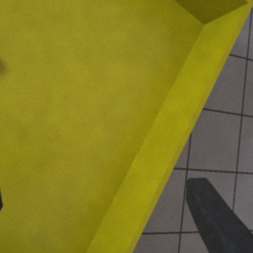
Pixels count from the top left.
Input: Estimate the true distance between the spot at x=140, y=57 and the bin at pixel x=67, y=91. [mm]
Output: 72 millimeters
Input: Range to the bin at pixel x=67, y=91? [mm]
Output: 218 millimeters
Input: is the spot at x=223, y=136 more distant from the lens than the spot at x=4, y=233
Reply YES or NO.
Output: YES
